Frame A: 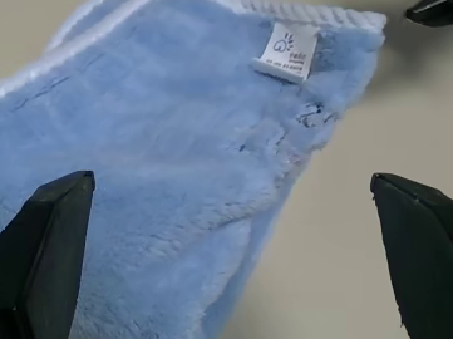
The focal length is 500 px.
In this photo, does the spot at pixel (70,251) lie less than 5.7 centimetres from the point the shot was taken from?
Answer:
no
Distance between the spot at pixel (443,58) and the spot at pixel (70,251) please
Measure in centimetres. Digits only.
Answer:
29.6
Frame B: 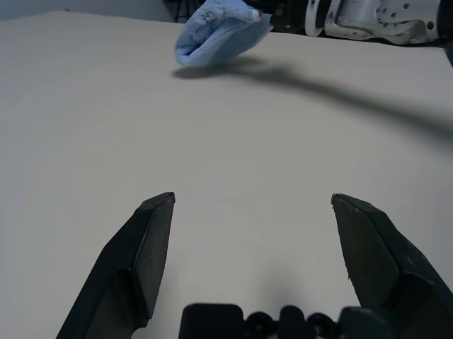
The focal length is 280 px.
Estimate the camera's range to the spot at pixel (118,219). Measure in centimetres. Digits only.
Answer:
21.9
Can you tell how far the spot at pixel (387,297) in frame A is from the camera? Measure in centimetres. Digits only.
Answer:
21.2
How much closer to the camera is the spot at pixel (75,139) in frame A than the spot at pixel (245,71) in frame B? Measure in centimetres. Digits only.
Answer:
28.2
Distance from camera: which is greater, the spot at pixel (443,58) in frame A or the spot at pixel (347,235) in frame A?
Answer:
spot at pixel (443,58) in frame A
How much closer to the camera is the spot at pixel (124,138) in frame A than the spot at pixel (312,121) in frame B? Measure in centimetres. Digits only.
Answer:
13.4
